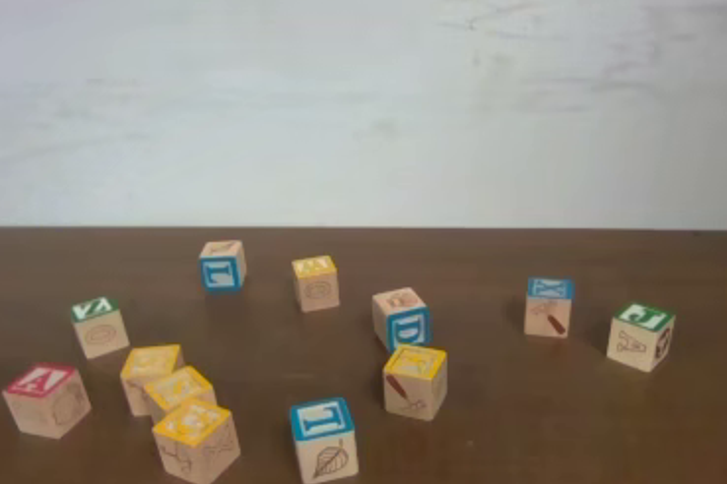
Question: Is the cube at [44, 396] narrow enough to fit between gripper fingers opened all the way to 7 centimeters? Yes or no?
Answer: Yes.

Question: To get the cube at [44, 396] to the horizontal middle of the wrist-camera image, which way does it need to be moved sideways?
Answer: Right.

